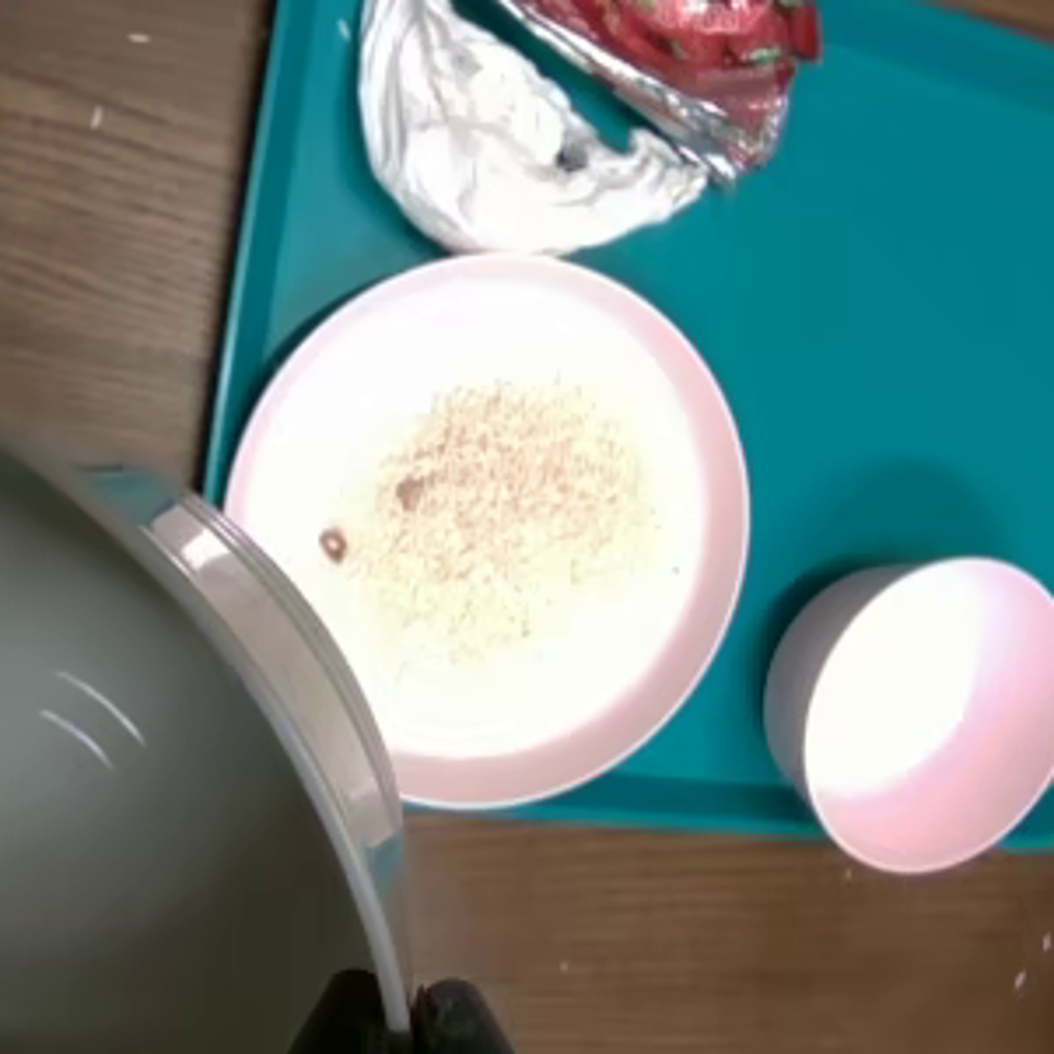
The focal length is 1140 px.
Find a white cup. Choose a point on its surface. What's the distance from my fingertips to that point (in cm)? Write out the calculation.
Where the fingertips would meet: at (394, 1028), depth ≈ 9.5 cm
White cup: at (919, 709), depth ≈ 46.2 cm
Ahead = object depth - fingertip depth = 46.2 - 9.5 = 36.7 cm
Right of the fingertips ≈ 21.0 cm
Down from the fingertips ≈ 0.0 cm
Distance = sqrt(ahead^2 + right^2 + down^2) = sqrt(36.7^2 + 21.0^2 + 0.0^2) = 42.3 cm
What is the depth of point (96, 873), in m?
0.144
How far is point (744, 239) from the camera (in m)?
0.404
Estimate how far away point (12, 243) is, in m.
0.343
